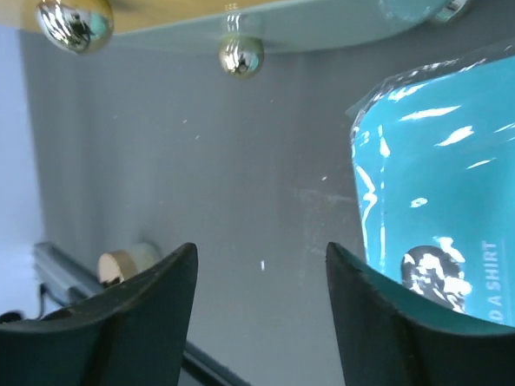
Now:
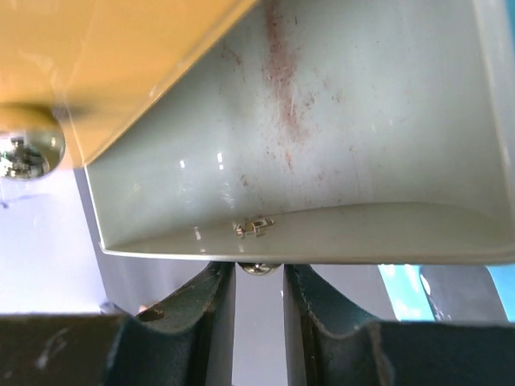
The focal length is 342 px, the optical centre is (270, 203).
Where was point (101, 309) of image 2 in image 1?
[34, 251]
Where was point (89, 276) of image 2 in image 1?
[26, 214]
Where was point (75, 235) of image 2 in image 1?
[17, 168]
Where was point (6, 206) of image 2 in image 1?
out of view
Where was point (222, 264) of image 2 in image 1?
on the gripper
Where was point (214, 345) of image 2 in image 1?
on the gripper
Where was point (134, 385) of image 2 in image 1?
on the gripper
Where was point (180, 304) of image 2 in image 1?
on the gripper
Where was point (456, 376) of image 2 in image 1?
on the gripper
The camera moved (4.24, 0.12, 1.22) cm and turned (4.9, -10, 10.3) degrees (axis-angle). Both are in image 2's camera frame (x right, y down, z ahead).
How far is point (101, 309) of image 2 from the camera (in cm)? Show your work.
In image 1: (34, 251)
Lens distortion: small
Without the rotation = (34, 251) rotated by (-4.9, 10, -10.3) degrees = (123, 309)
Disparity in x = 123 - 101 = 22 px
Pixels from centre = 123 - 270 = -147 px
Depth = (focal length * move right - pixels from centre * move ahead) / disparity = (342 * 4.24 - (-147) * 1.22) / 22 = (1450.08 - (-179.34)) / 22 = 1629.42 / 22 = 74.1 cm
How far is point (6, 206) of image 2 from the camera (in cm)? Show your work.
In image 1: out of view, so can't triangulate
Estimated depth ≈ 63.9 cm
